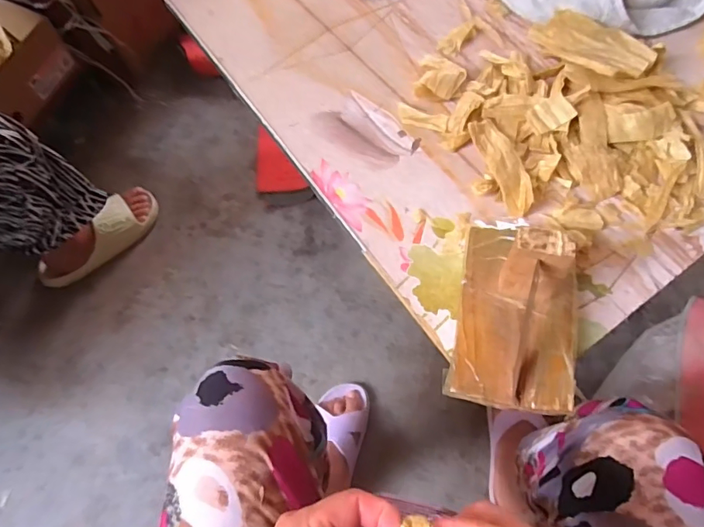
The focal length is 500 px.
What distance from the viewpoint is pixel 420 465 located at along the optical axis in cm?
77.4

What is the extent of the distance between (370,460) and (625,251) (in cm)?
52.4

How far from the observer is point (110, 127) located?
3.574 feet

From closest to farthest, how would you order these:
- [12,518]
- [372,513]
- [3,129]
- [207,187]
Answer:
[372,513] → [3,129] → [12,518] → [207,187]

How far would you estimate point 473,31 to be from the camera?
514 millimetres

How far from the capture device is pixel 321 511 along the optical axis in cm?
29.1

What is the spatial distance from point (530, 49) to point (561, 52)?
1.38 inches

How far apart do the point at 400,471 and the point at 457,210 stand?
1.626 ft

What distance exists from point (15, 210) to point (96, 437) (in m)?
0.406

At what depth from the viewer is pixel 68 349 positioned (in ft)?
2.937

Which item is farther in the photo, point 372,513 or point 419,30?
point 419,30

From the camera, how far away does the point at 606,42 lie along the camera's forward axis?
0.466 metres

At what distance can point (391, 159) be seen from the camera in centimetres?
46.2

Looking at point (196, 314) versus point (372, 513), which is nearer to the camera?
point (372, 513)

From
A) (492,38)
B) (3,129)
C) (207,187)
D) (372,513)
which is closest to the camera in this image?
(372,513)

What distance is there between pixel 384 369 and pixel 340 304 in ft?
0.462

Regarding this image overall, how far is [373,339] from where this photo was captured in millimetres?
882

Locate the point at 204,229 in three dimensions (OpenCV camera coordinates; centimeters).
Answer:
(-29.1, -6.9, 98.4)

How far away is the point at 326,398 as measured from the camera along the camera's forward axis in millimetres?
819

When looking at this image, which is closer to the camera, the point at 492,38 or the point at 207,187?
the point at 492,38

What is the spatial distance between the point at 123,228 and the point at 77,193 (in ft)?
0.597

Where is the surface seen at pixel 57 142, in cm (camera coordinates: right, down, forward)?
(-60.7, -25.0, 103.1)

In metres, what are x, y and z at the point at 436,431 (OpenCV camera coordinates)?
(0.135, 0.267, 0.798)
